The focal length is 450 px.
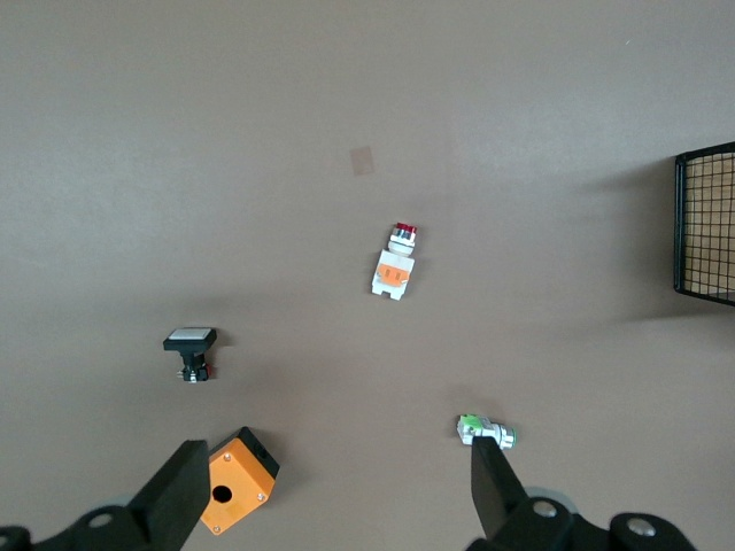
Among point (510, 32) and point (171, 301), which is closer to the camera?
point (510, 32)

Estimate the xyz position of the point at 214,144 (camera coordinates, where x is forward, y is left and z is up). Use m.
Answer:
(0.491, 0.174, 0.151)

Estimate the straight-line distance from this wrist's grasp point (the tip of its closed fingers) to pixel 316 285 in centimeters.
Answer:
35.7

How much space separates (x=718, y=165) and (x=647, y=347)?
21.2 cm

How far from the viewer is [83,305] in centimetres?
51.7

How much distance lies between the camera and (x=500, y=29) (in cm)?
47.2

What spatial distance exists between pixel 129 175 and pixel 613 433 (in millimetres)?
643

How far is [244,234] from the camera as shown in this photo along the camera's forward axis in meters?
0.505

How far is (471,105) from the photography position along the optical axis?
483 millimetres

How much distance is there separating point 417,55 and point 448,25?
4.5cm

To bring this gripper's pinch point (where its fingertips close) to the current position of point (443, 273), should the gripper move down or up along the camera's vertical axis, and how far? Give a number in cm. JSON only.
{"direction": "up", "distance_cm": 7.0}

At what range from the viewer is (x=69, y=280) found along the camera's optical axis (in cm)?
51.3

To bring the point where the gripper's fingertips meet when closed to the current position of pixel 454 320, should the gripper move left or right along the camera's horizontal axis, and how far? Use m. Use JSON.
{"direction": "right", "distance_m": 0.107}

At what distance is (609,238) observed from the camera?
0.502 meters

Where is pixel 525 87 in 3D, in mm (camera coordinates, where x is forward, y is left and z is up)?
(480, -167, 209)

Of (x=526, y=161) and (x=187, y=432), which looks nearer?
(x=526, y=161)

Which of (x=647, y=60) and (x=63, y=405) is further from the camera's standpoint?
(x=63, y=405)

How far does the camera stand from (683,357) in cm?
52.1

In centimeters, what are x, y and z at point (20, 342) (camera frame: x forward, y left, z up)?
(52.4, 41.7, -7.4)

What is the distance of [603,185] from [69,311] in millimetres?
631

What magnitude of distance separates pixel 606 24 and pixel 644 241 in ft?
0.783

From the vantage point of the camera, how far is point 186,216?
0.502 m

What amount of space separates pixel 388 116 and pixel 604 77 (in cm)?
23.7

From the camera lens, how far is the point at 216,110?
48.6cm

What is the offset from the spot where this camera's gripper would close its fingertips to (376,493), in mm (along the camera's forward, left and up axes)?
(384, -17, -201)
